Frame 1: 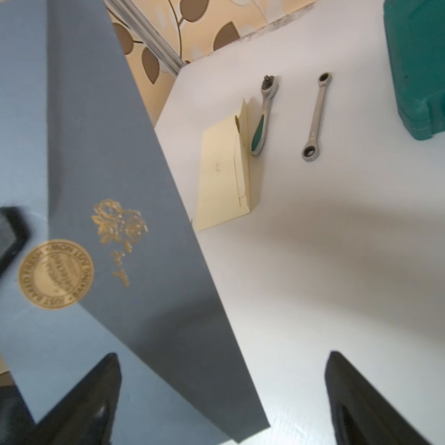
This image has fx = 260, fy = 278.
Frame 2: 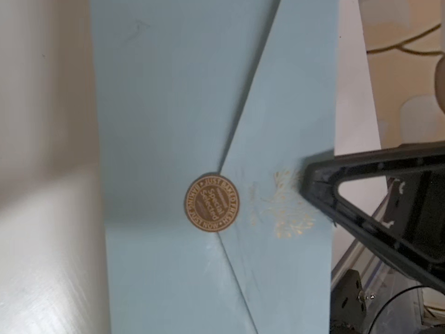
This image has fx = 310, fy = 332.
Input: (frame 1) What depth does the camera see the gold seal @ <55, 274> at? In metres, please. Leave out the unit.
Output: 0.107
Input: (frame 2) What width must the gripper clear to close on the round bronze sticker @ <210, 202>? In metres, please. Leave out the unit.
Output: 0.026
